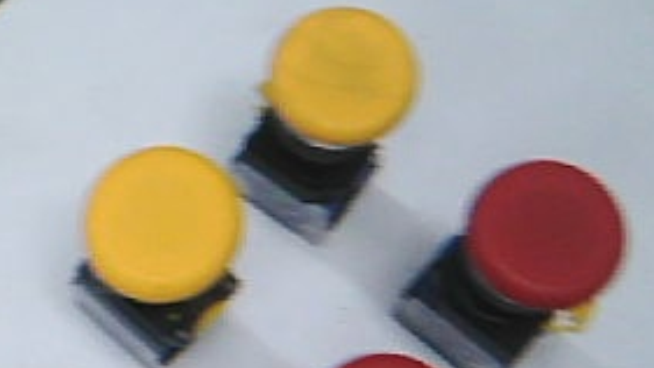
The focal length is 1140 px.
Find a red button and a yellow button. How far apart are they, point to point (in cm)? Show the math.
Red button: pixel (548, 236), depth ≈ 27.0 cm
Yellow button: pixel (164, 222), depth ≈ 26.4 cm
Difference across the image ≈ 9.0 cm
Depth difference = 27.0 − 26.4 = 0.6 cm
Total distance = √(difference across the image² + depth difference²) = √(9.0² + 0.6²) = 9.0 cm
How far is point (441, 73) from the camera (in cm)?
36.9
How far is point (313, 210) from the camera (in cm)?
32.6
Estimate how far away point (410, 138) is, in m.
0.360
